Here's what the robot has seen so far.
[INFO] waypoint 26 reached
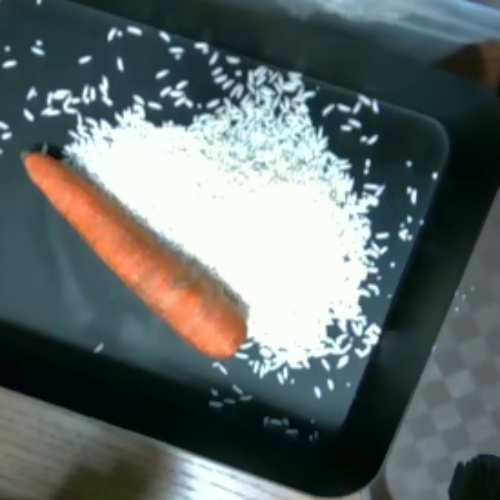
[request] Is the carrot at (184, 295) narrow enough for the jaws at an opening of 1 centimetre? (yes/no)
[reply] No.
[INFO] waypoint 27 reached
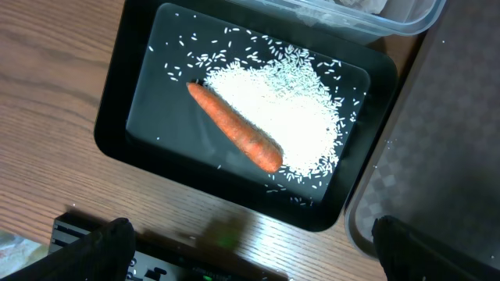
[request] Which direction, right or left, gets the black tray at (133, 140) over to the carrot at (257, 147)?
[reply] Right.
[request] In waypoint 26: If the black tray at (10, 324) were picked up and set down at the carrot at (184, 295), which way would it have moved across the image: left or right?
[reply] Right.
